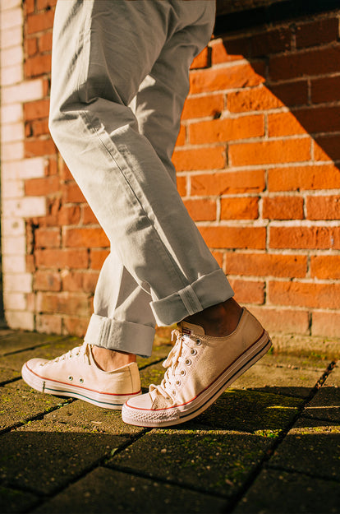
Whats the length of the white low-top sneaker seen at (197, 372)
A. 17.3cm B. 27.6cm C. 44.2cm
B
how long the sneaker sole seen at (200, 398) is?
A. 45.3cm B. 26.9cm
B
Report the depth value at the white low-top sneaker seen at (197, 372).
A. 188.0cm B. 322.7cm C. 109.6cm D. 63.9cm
C
